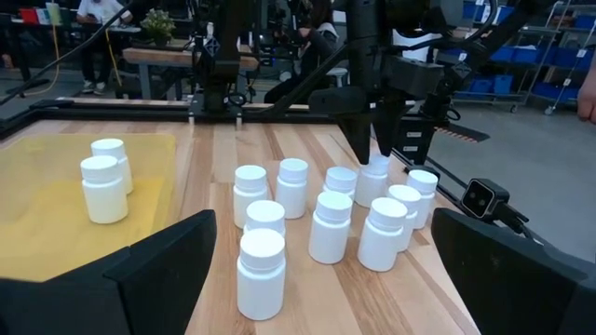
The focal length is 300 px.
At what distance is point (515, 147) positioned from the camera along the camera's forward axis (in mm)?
3118

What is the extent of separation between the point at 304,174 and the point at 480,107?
5.196 metres

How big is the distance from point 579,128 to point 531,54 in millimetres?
1198

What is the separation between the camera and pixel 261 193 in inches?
13.67

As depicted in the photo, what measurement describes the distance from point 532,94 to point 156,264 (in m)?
5.711

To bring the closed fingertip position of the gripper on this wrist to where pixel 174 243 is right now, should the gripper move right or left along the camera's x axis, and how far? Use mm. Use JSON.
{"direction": "left", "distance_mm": 43}

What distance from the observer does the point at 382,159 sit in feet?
1.356

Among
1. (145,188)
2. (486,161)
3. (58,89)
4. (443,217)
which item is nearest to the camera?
(443,217)

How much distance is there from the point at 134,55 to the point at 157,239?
6.801 feet

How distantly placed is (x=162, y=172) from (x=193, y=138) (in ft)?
0.587

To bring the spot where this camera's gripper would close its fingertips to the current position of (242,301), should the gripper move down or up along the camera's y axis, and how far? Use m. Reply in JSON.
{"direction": "down", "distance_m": 0.091}

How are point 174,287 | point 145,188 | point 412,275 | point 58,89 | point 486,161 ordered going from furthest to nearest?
point 58,89 > point 486,161 > point 145,188 > point 412,275 > point 174,287

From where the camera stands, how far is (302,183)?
1.223 feet

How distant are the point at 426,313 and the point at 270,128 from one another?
1.722 ft

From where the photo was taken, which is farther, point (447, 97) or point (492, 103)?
point (492, 103)

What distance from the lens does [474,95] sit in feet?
14.357

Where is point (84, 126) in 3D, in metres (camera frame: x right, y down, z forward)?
(-0.461, -0.094, 0.636)

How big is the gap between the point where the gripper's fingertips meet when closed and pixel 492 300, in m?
0.053

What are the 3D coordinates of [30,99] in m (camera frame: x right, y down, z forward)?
(-2.798, -0.739, 3.090)

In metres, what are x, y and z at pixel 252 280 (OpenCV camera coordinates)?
(-0.037, 0.086, 0.234)

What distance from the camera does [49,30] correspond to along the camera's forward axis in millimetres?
3535

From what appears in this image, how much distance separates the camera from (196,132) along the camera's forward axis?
0.645 metres

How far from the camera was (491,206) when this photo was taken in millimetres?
400

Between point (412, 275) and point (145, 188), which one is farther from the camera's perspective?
point (145, 188)

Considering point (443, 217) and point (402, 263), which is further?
point (402, 263)

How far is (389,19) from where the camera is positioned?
0.340m

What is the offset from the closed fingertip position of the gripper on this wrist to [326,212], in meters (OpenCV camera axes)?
(0.016, 0.023, 0.190)
